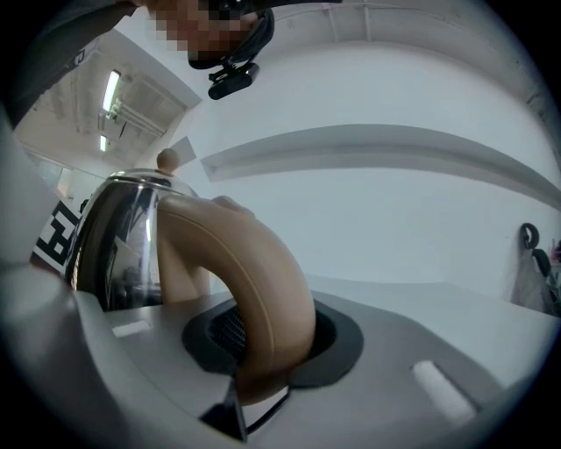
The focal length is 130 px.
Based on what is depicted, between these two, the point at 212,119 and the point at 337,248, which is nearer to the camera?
the point at 337,248

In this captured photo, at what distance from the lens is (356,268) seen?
22.69 inches

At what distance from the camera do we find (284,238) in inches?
29.28

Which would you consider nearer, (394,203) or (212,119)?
(394,203)

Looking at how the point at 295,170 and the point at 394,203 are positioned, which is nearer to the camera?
the point at 394,203

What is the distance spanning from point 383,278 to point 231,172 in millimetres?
1198

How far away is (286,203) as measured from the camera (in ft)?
2.52

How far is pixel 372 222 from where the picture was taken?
575 millimetres

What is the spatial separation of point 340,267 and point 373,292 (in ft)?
0.69

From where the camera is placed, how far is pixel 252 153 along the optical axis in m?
0.86

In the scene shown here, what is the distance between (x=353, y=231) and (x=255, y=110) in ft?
3.44

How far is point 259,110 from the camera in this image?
2.559 ft

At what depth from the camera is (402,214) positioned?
515 millimetres

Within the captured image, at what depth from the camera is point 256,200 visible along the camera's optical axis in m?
0.85

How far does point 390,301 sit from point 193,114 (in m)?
1.96

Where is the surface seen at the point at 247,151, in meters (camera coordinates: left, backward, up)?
(0.219, -0.843, 0.493)

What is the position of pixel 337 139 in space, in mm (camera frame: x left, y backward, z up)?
(-326, -645, 466)
